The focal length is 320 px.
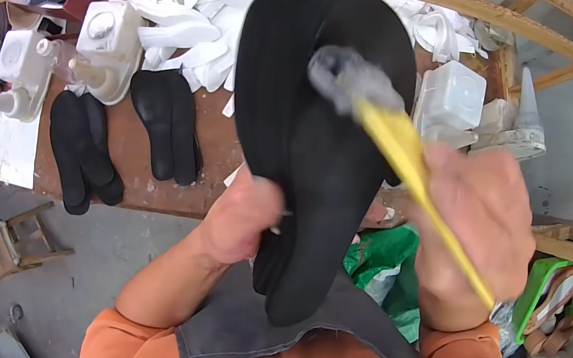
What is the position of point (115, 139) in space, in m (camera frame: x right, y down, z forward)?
(-0.365, -0.082, 0.613)

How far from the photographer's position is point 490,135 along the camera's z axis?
1.930 ft

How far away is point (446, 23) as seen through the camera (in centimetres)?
59.4

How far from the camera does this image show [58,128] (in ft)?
1.811

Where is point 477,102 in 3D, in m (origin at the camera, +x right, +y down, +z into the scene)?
(0.391, -0.147, 0.551)

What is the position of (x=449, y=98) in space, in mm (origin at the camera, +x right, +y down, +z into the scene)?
(316, -148, 542)

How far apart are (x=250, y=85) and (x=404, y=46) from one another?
0.090 metres

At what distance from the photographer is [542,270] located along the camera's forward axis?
58.9 centimetres

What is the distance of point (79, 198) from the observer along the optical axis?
1.802ft

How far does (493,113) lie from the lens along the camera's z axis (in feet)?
1.903

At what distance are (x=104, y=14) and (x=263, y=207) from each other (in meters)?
0.575

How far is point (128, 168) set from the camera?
0.621 m

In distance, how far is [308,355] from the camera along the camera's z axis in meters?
0.265

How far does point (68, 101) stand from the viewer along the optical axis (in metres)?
0.570
